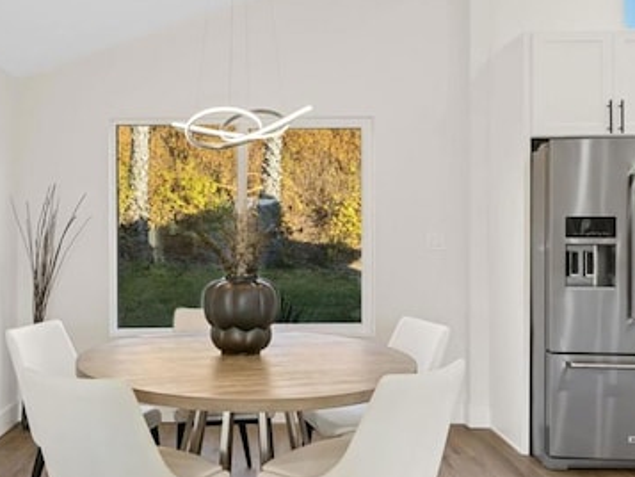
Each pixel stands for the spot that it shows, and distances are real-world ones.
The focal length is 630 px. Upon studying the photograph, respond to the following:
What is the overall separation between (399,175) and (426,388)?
2725 mm

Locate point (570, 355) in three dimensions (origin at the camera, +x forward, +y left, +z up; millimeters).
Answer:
(3568, -1335, -630)

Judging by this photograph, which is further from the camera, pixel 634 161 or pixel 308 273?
pixel 308 273

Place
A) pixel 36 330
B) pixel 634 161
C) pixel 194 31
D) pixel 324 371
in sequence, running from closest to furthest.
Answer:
pixel 324 371 → pixel 36 330 → pixel 634 161 → pixel 194 31

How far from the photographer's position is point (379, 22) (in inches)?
171

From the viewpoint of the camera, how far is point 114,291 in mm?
4138

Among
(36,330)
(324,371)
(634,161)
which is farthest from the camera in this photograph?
(634,161)

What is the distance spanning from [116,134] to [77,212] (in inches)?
23.7

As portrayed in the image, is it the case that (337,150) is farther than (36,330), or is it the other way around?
(337,150)

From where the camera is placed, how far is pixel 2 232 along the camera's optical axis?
371 centimetres

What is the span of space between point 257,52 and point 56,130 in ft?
4.77

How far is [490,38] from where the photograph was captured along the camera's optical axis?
14.2 ft

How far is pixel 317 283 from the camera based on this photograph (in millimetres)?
4380

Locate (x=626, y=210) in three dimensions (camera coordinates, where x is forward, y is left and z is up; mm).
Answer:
(3551, -1600, 140)

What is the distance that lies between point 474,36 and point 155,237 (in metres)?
2.50

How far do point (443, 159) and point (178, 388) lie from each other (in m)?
2.94

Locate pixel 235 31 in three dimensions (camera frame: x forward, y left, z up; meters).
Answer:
(4.23, 0.56, 1.39)

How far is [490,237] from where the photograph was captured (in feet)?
14.0

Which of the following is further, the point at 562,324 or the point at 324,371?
the point at 562,324

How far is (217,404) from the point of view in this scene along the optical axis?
179 cm

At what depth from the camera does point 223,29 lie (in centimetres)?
422

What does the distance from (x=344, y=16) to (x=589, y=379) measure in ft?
8.83

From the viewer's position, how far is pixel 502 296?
4.03m
